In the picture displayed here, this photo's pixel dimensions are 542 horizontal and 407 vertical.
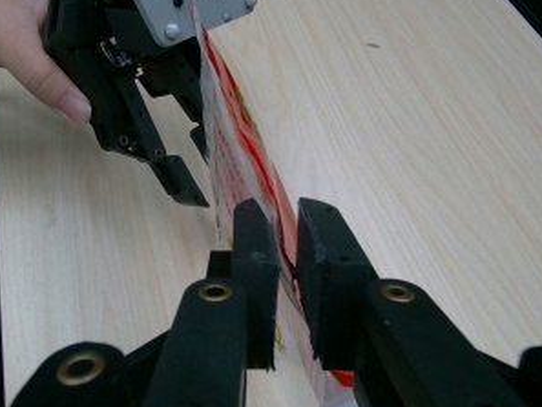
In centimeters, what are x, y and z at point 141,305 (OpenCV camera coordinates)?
(-9.1, 7.2, 27.2)

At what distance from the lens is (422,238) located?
33.4 centimetres

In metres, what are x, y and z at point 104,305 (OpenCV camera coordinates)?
(-0.115, 0.071, 0.268)

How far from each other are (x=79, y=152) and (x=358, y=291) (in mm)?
305

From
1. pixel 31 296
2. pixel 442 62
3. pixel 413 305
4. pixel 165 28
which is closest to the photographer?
pixel 413 305

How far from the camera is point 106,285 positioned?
0.275m

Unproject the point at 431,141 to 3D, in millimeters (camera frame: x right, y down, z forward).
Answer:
(151, -59, 384)

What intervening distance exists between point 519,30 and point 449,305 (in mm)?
368

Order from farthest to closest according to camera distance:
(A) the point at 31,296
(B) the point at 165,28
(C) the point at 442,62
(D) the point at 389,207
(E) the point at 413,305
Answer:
1. (C) the point at 442,62
2. (D) the point at 389,207
3. (A) the point at 31,296
4. (B) the point at 165,28
5. (E) the point at 413,305

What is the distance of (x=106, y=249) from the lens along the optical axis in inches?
11.27

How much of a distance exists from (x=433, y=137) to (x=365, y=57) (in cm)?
11.3

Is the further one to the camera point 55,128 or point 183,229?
point 55,128

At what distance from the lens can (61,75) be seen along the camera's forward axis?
19.2 cm

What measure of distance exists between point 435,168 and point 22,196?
0.349 meters

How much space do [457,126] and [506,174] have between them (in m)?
0.063

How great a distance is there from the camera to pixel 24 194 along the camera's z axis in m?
0.295

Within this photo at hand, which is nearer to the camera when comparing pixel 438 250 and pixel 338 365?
pixel 338 365

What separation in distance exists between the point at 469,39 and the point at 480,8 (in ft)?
0.215

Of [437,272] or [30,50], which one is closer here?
[30,50]

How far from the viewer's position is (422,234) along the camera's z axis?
336 millimetres

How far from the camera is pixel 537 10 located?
1.265 meters

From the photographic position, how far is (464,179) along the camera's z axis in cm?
36.9

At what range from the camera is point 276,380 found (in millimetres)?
264
